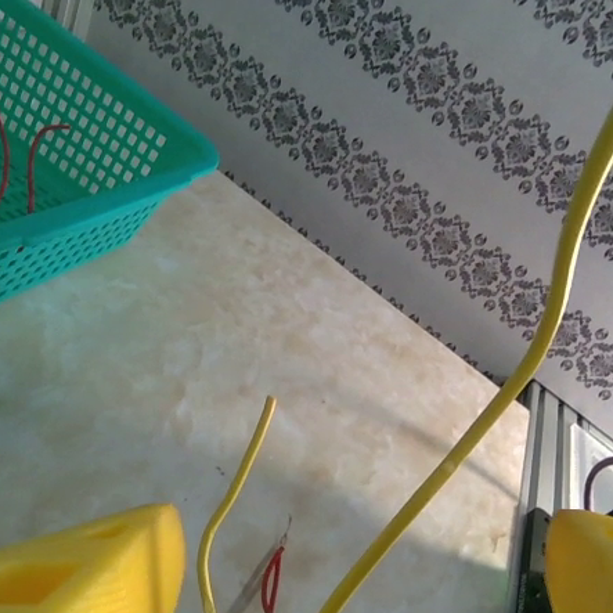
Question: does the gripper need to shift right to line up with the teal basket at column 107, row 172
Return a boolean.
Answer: false

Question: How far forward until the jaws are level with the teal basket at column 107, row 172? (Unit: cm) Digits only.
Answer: 38.4

